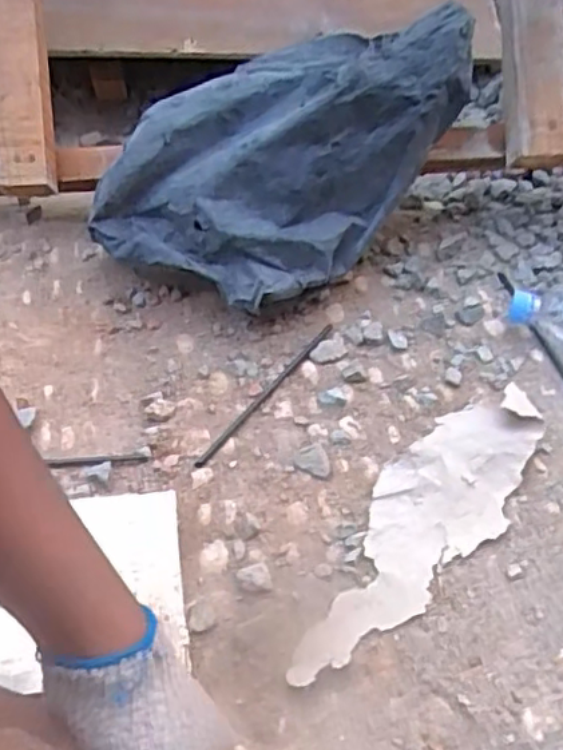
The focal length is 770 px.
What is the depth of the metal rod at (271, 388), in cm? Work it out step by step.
Opposite edges: (332, 325), (194, 468)
Physical size ~ 19.1 cm
Size in pixels = sqrt((332 - 194)**2 + (468 - 325)**2) = 199 px
Distance = focal length * physical size / size in pixels = 770 * 19.1 / 199 = 73.9 cm
